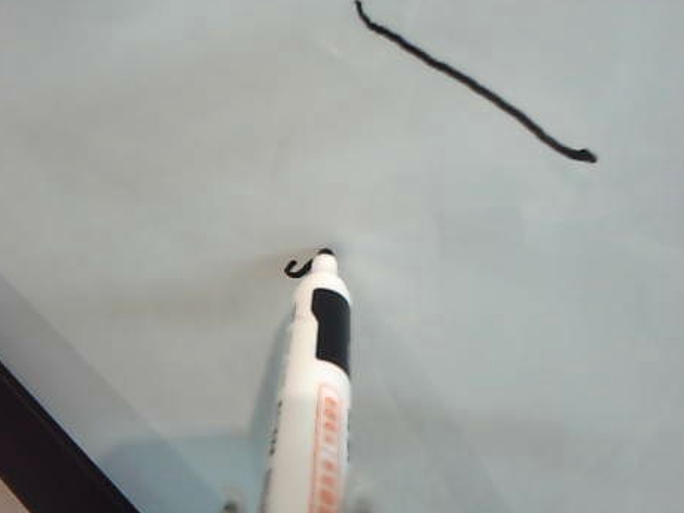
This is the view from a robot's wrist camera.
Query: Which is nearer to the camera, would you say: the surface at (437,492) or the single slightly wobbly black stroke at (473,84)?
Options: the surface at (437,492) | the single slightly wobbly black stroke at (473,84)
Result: the single slightly wobbly black stroke at (473,84)
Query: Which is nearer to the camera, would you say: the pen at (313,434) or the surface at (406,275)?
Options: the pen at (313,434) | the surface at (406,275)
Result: the pen at (313,434)
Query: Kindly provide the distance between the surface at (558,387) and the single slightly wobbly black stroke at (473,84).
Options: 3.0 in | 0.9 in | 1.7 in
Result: 3.0 in
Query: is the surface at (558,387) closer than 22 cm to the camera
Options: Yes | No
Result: Yes
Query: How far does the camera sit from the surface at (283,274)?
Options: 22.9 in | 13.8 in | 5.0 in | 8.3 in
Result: 8.3 in
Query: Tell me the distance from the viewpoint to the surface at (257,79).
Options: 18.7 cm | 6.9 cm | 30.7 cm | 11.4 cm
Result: 18.7 cm
